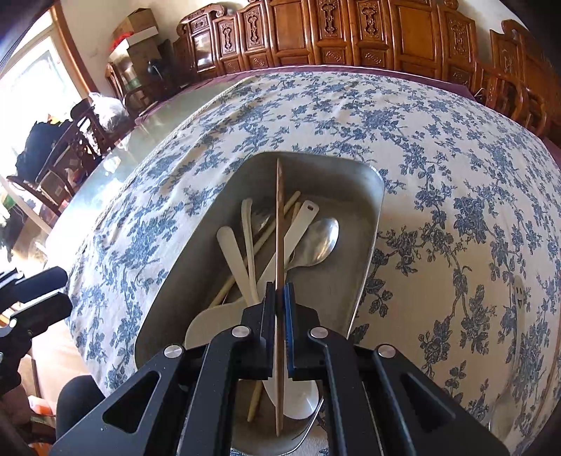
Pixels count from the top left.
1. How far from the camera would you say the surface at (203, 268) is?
Approximately 16.5 centimeters
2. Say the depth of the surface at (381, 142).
Approximately 24.6 centimeters
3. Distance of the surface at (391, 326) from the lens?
Approximately 13.5 centimeters
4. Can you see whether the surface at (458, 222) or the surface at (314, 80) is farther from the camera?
The surface at (314, 80)
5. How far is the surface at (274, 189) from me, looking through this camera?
Approximately 21.4 centimeters
